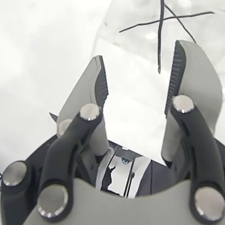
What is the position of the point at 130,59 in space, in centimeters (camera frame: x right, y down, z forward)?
(1.8, -4.8, 18.5)

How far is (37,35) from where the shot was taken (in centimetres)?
20.7

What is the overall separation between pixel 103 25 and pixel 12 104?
2.13 metres

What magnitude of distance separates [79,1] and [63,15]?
0.03 m

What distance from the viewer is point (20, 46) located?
0.23 meters

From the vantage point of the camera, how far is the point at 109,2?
146 millimetres

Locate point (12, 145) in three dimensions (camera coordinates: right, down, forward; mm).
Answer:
(-1246, 407, 2847)

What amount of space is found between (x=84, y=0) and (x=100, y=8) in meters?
0.01

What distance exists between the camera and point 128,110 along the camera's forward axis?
254 mm

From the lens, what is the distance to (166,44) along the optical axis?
158mm

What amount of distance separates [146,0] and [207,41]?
54 millimetres

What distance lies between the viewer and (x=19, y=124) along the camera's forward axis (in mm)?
2337

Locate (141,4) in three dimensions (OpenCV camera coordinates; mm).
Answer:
(22, -77, 137)

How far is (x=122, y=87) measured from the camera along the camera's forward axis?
22.3 centimetres

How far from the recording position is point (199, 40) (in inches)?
5.65

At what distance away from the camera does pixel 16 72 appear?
279mm
